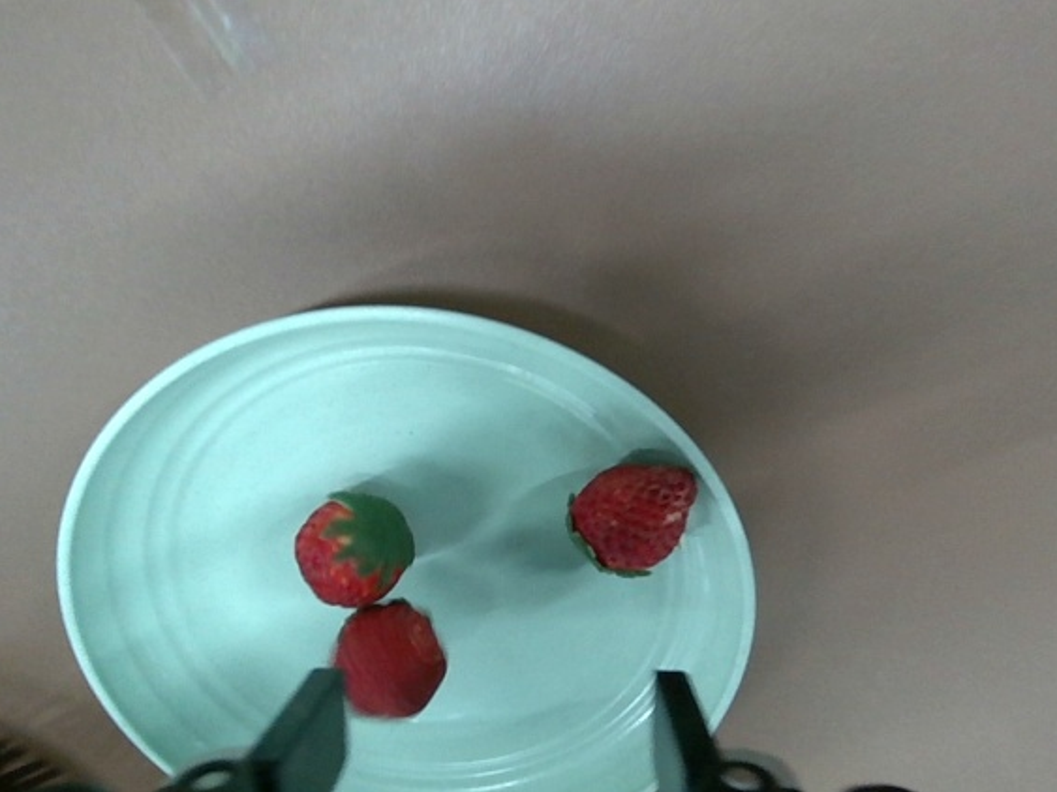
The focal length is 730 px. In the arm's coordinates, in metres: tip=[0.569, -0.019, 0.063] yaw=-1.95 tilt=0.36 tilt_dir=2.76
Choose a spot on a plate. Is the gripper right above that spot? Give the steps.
Plate: pixel (166, 477)
Going straight down, the gripper lands at: (509, 538)
Gap right in the image ≈ -0.094 m
Gap up in the image ≈ 0.029 m
Image right, in the arm's axes = (cos(yaw), sin(yaw)) = (cos(-1.95), sin(-1.95)) = (-0.370, -0.929)
Image up, in the arm's axes = (-sin(yaw), cos(yaw)) = (0.929, -0.370)
Move = gap right × image right + gap up × image up = -0.094 × (-0.370, -0.929) + 0.029 × (0.929, -0.370) = (0.062, 0.077) m
Goal = tip + move = (0.569, -0.019) + (0.062, 0.077) = (0.631, 0.058) m
Distance to move = √(0.062² + 0.077²) = 0.099 m
Lined up (within 0.02 m)? 0.099 ≥ 0.02, so no
